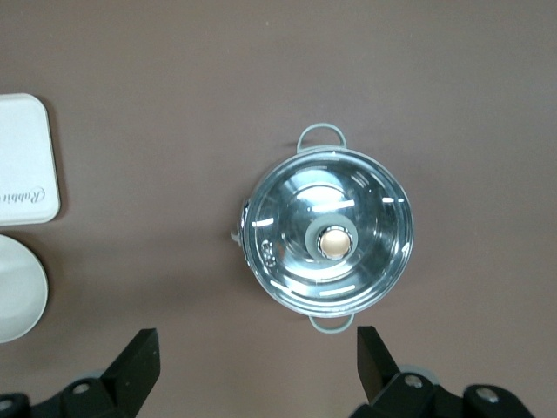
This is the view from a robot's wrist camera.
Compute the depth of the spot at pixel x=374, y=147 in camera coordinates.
Maybe 0.593 metres.
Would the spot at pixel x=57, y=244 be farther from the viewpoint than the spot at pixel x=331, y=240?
yes
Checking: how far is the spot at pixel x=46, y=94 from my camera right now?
It's 0.574 metres away.
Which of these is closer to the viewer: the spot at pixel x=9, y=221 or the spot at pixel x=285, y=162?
The spot at pixel x=285, y=162 is the nearer one.
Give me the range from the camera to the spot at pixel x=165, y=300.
Approximately 0.619 metres.
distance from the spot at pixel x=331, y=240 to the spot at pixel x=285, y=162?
Close to 0.128 metres.
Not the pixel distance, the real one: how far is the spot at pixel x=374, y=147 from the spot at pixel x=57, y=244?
My estimate is 0.595 metres.
